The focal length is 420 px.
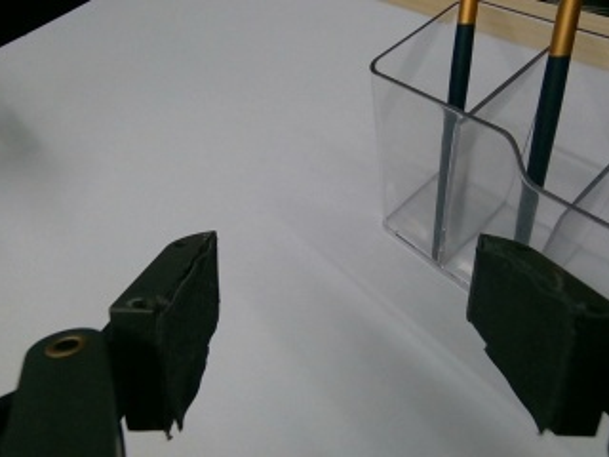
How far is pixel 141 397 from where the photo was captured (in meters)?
0.069

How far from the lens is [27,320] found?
9.74 inches

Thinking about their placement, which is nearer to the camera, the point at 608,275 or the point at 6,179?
the point at 608,275

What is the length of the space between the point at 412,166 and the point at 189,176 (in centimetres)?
17.4

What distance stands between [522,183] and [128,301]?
120 mm

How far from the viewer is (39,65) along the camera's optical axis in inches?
17.50

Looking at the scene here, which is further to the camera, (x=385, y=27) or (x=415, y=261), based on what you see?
(x=385, y=27)

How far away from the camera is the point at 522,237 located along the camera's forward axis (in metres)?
0.148

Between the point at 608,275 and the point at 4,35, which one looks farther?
the point at 4,35

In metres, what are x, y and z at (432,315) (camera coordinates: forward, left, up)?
(0.199, -0.062, -0.042)

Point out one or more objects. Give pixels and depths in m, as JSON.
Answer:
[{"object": "sticks", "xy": [550, 94], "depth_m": 0.153}, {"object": "organizer", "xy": [510, 179], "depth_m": 0.135}]

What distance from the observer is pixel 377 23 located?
1.186 feet

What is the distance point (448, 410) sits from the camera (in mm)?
173

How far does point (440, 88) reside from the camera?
7.71 inches

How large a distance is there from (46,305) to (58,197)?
0.096 metres

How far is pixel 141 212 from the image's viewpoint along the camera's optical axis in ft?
0.926

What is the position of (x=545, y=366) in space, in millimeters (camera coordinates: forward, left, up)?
(73, -43, -24)

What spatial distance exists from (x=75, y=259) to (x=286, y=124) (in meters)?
0.171
